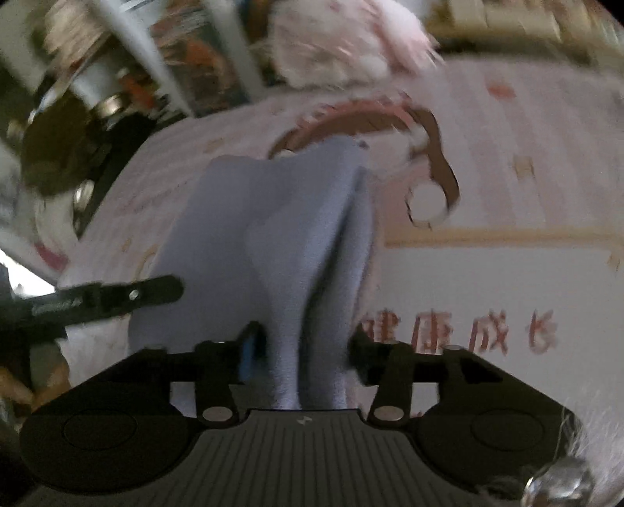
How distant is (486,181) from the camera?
0.195m

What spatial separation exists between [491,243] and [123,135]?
2.545ft

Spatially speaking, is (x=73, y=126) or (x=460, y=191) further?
(x=73, y=126)

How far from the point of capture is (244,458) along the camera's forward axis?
4.3cm

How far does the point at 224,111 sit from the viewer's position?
0.470 meters

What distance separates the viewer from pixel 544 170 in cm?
17.4

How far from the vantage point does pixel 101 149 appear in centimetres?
55.0

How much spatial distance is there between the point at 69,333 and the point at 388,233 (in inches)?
18.78

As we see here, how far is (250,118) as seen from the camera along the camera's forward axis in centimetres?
40.7

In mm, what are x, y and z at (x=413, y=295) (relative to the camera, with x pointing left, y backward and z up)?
(-73, -179, -23)

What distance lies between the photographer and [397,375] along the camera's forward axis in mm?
73

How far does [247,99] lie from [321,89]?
5.29 inches

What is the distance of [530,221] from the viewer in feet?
0.537

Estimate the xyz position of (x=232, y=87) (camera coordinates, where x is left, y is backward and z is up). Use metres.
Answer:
(0.116, -0.416, 0.288)

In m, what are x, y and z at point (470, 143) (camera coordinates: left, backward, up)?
(-0.154, -0.220, 0.107)

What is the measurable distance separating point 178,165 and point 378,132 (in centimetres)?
32.2

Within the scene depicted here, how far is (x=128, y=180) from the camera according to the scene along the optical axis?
1.707 ft

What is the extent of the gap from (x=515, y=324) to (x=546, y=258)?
0.179ft

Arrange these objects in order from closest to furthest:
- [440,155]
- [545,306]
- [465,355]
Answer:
[465,355] < [545,306] < [440,155]

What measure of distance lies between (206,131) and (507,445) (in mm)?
536

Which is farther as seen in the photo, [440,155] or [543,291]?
[440,155]

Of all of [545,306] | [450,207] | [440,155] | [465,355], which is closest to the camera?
[465,355]

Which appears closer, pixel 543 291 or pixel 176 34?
pixel 543 291
